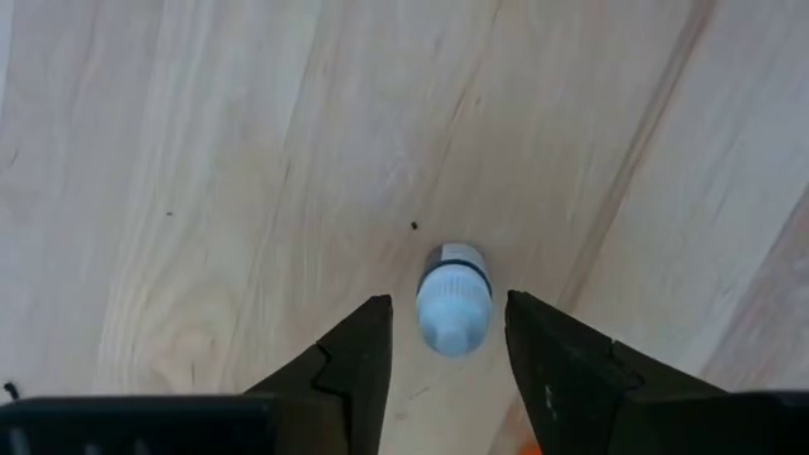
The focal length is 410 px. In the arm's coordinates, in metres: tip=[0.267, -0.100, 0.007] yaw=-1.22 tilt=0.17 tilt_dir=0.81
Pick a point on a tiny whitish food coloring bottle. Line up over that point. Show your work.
Tiny whitish food coloring bottle: at (451, 281)
Going straight down, the gripper lands at: (445, 303)
Gap right in the picture ≈ 0.001 m
Gap up in the picture ≈ 0.009 m
Picture right, in the arm's axes = (cos(yaw), sin(yaw)) = (cos(-1.22), sin(-1.22)) = (0.344, -0.939)
Picture up, in the arm's axes = (-sin(yaw), cos(yaw)) = (0.939, 0.344)
Move = gap right × picture right + gap up × picture up = 0.001 × (0.344, -0.939) + 0.009 × (0.939, 0.344) = (0.009, 0.002) m
Goal = tip + move = (0.267, -0.100) + (0.009, 0.002) = (0.276, -0.098) m
Length of the move = √(0.009² + 0.002²) = 0.009 m
Lined up already (within 0.02 m)? 0.009 < 0.02, so yes
